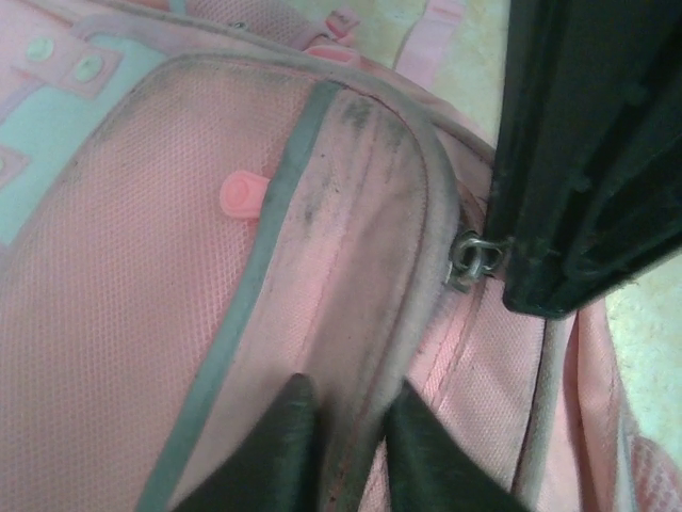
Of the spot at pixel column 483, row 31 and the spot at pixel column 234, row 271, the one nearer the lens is the spot at pixel column 234, row 271.
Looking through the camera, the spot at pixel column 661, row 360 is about twenty centimetres away.
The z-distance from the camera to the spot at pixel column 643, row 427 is nineteen centimetres.
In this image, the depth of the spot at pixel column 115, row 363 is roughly fourteen centimetres.
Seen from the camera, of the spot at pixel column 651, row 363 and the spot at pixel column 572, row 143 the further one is the spot at pixel column 651, row 363.
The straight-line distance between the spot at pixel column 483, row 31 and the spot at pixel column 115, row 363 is twenty-nine centimetres.
